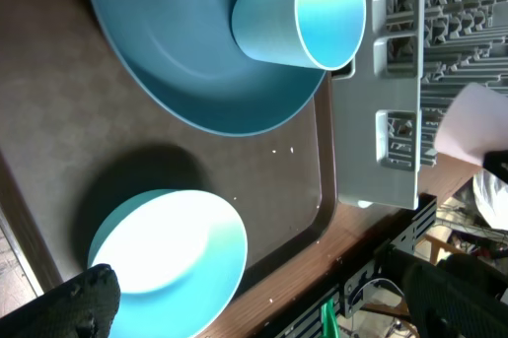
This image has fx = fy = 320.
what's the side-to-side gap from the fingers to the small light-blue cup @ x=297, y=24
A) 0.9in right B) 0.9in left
A) 0.9in right
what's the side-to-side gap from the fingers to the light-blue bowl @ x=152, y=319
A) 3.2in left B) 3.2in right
A) 3.2in left
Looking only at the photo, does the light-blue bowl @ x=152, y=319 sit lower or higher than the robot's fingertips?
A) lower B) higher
A) lower
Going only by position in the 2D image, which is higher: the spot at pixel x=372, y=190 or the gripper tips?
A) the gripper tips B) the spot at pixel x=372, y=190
B) the spot at pixel x=372, y=190
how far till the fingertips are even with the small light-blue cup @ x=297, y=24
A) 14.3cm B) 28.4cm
A) 14.3cm
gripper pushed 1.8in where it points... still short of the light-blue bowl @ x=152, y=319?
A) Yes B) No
A) Yes
